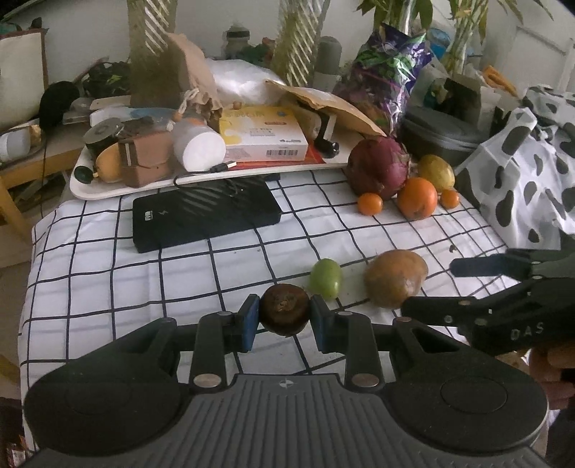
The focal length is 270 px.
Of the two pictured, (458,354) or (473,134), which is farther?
(473,134)

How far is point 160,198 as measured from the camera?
248mm

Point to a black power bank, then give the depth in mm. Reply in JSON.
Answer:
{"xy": [204, 214], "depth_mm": 250}

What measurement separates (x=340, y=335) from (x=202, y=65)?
352 millimetres

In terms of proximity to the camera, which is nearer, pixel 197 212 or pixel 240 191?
pixel 197 212

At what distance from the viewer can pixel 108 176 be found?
245 mm

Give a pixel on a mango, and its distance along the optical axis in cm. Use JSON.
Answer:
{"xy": [395, 278], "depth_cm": 20.1}

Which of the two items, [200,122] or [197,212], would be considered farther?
[200,122]

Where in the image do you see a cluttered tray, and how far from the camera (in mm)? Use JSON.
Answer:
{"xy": [107, 189], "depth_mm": 249}

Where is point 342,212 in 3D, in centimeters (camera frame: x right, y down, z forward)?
(6.4, -3.0, 29.7)

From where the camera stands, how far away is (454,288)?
9.74 inches

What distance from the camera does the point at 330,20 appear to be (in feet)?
2.332

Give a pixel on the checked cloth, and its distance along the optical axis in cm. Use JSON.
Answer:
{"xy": [107, 266], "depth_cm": 20.1}

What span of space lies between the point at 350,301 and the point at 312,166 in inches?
6.84

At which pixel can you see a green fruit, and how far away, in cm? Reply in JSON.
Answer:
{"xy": [325, 279], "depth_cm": 20.8}

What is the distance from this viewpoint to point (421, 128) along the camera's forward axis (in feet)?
1.213

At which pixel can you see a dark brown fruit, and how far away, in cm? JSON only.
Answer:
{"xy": [284, 313], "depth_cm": 13.9}

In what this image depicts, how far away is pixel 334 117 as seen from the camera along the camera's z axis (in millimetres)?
366

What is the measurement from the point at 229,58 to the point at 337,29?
17.61 inches

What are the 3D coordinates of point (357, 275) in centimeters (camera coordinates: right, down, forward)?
(6.7, 3.4, 24.1)

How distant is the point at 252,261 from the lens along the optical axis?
9.19 inches

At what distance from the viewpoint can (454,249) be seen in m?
0.286
